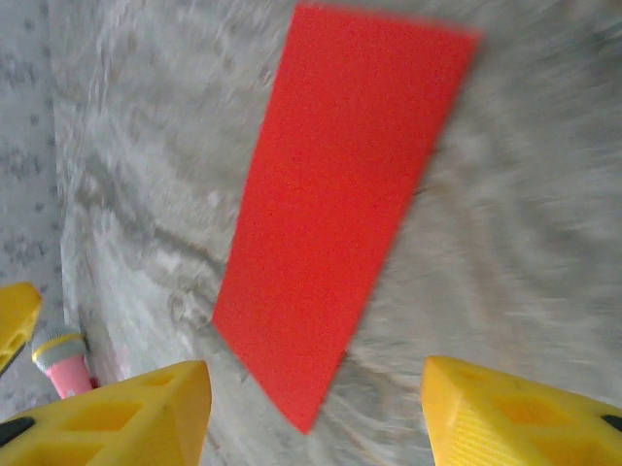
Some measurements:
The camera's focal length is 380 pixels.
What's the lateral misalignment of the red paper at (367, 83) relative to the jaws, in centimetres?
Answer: right 2.2 cm
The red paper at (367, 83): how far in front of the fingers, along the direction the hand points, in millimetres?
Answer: approx. 100 mm
